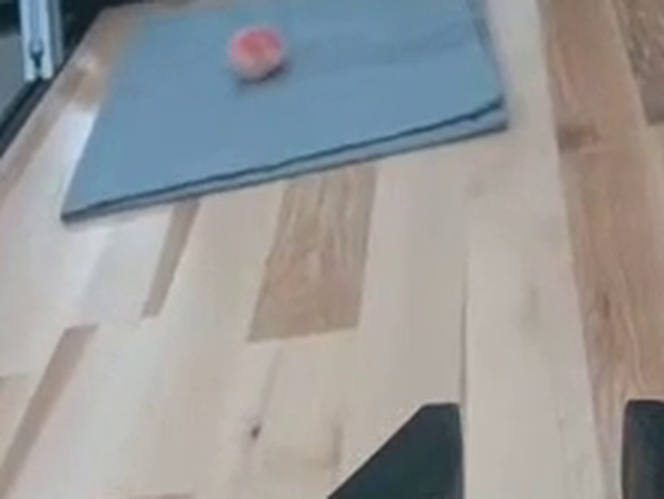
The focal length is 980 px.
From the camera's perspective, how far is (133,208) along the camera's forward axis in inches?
19.97

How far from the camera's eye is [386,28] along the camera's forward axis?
23.46 inches

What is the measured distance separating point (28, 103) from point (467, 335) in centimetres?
38.9

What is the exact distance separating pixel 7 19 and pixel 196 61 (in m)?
0.227

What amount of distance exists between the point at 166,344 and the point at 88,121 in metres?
0.236

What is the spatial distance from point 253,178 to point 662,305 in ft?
0.731

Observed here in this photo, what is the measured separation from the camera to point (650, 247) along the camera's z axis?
0.378 m

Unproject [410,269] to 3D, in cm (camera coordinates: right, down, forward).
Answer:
(3.4, 0.8, 40.8)

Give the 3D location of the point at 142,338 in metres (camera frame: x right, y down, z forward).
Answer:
(-0.077, 0.037, 0.418)

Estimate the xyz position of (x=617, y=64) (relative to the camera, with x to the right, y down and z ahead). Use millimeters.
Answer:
(151, -97, 499)

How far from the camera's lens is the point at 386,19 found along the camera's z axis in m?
0.604

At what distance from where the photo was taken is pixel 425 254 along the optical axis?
415mm

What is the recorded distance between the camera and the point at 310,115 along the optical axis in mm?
529

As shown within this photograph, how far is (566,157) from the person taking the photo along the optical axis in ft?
1.455

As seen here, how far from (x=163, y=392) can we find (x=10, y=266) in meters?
0.145

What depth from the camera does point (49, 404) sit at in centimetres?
40.0

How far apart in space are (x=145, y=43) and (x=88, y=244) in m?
0.231

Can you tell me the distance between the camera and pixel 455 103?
1.642 ft
